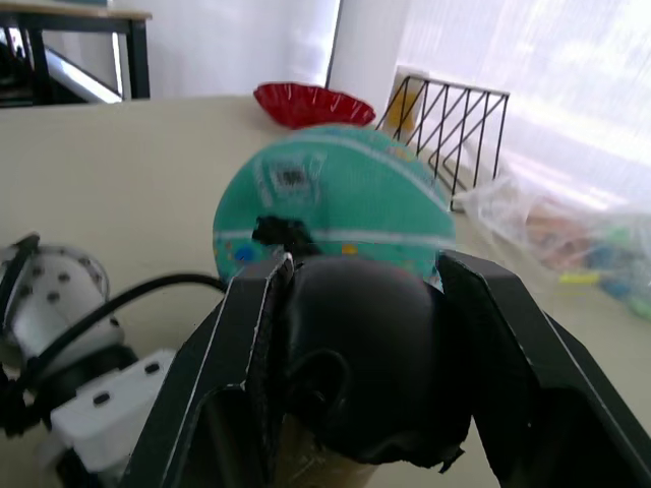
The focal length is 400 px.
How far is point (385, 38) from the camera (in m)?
0.909
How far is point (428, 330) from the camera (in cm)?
7.2
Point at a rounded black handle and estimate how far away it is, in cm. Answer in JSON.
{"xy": [360, 356], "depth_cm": 6.6}
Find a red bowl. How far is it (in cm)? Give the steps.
Position in the image: (310, 103)
Endpoints: (260, 106), (371, 106)
Apparent span = 371 - 260 = 111 px
True span ≈ 23.1 cm
Depth = focal length × true span / apparent span = 400 × 23.1 / 111 = 83.2 cm
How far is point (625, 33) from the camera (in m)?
0.615
